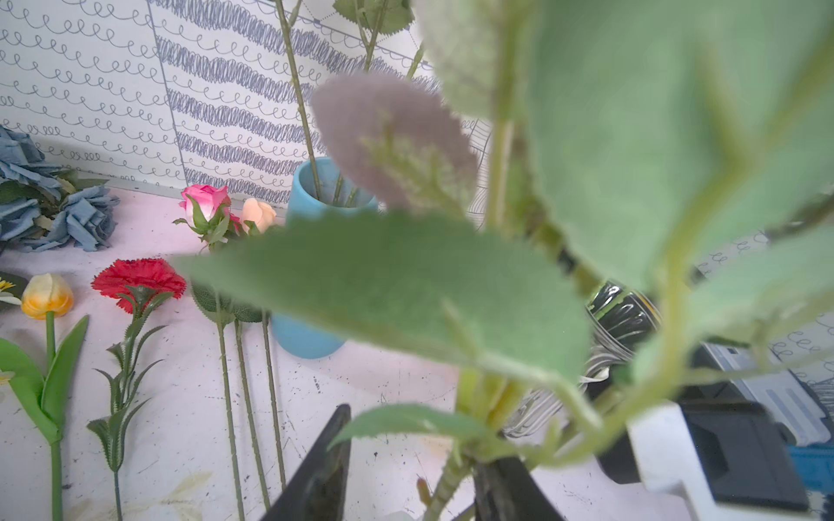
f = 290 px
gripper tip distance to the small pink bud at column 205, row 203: 368 mm
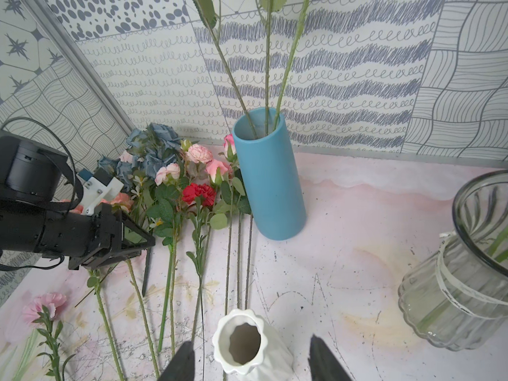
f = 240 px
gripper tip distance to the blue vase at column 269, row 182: 270 mm
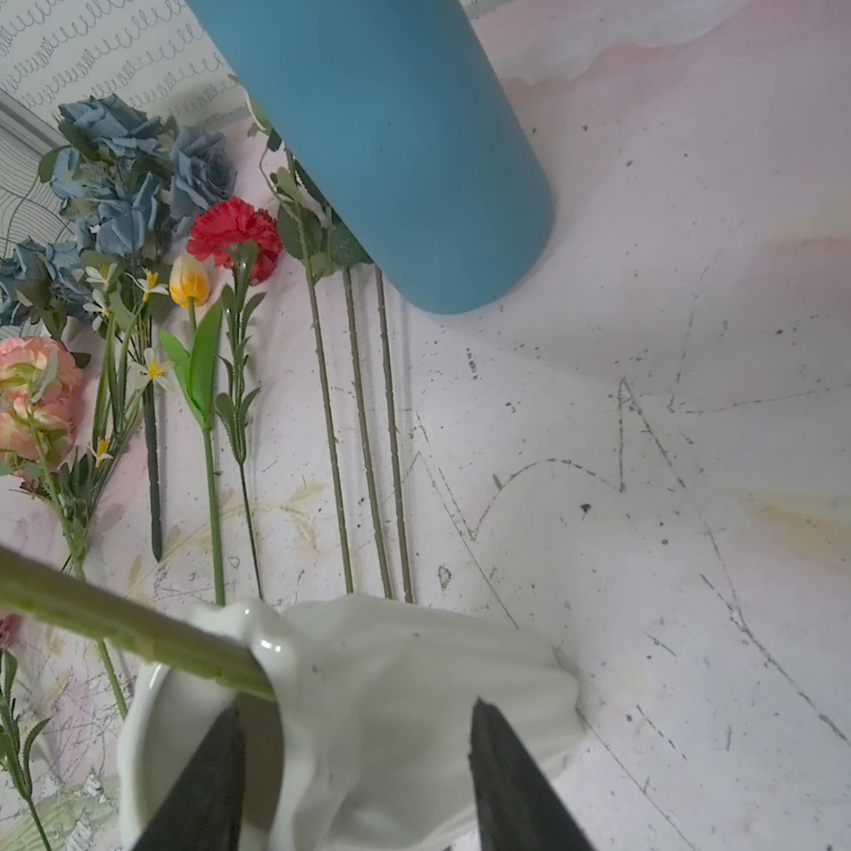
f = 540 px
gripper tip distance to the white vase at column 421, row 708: 39 mm
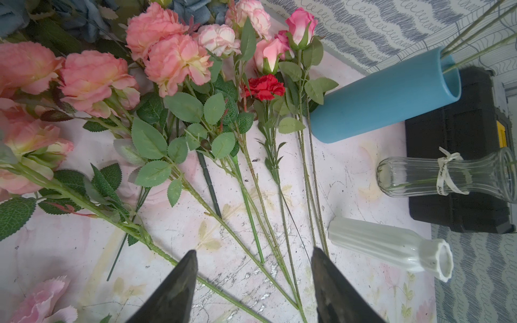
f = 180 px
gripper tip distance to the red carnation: 249 mm
